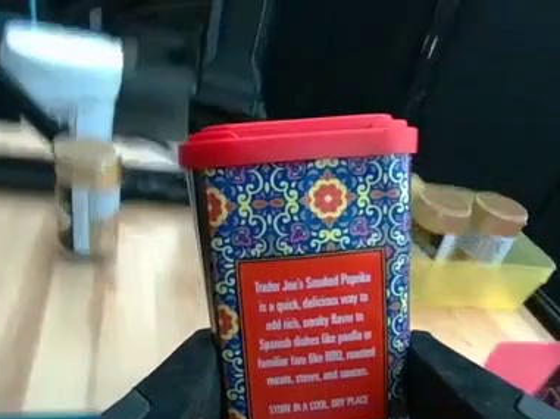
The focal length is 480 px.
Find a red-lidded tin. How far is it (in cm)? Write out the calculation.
Position in the image: (302, 300)
Edges: (215, 321), (409, 306)
Span in pixels = sqrt((409 - 215)**2 + (321 - 306)**2) = 195 px
True span ~ 3.8 cm
Distance from the camera = focal length * true span / span in pixels = 480 * 3.8 / 195 = 9.4 cm
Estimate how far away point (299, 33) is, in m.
1.340
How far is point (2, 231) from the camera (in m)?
0.485
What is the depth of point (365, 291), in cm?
9.2
